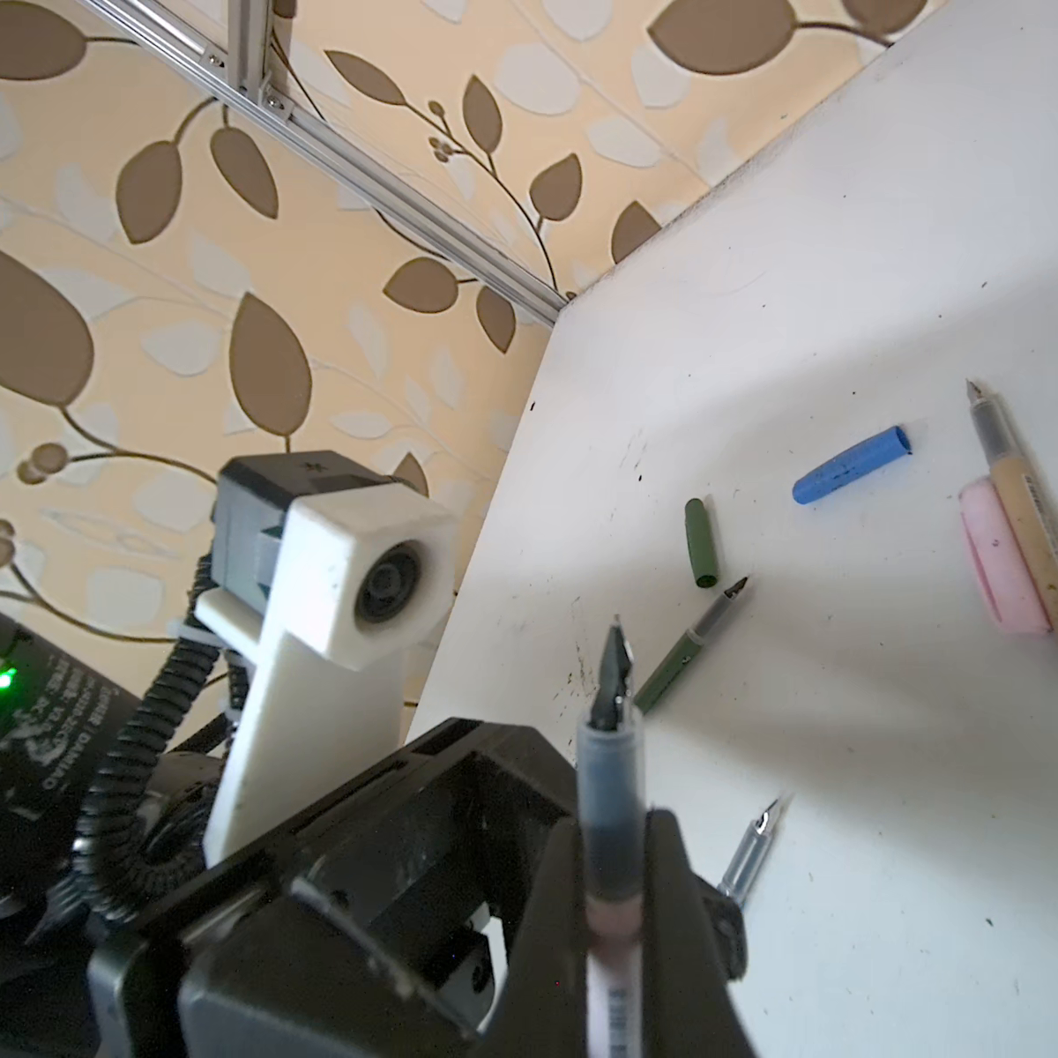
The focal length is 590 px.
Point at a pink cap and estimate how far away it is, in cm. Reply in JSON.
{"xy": [1003, 575], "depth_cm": 21.2}
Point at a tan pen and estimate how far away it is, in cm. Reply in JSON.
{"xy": [1056, 570], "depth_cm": 19.6}
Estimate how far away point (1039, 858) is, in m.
0.178
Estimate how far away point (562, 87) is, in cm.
55.8
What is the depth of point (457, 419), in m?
0.799
